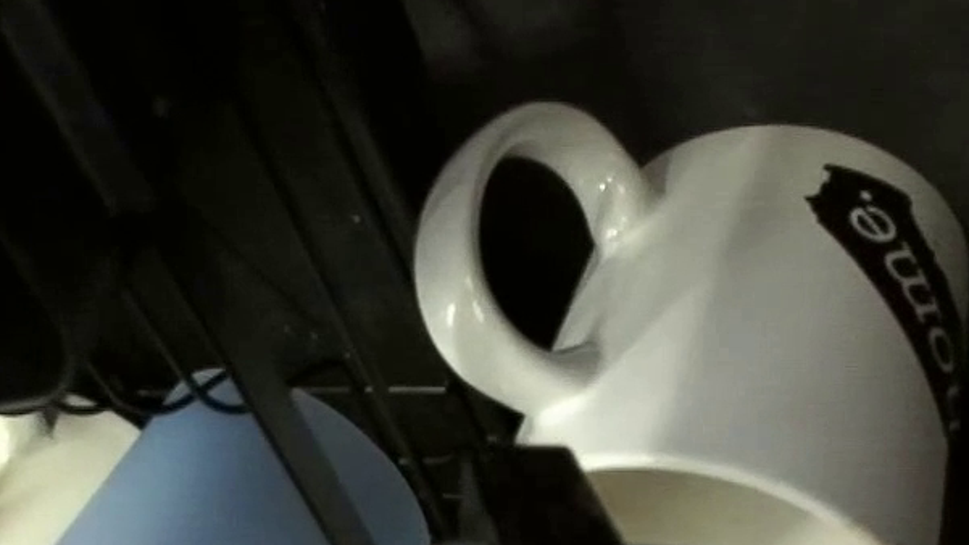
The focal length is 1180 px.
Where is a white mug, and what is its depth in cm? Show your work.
Location: (742, 384)
Endpoints: (434, 340), (957, 389)
Apparent span = √((957 − 434)² + (389 − 340)²) = 525 px
Real span ≈ 10.2 cm
Distance from the camera = focal length × real span / apparent span = 1180 × 10.2 / 525 = 22.9 cm
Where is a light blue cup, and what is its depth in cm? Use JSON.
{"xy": [191, 540], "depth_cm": 30.0}
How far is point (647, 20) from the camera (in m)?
0.265
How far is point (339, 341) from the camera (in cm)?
29.7
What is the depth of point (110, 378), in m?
0.351
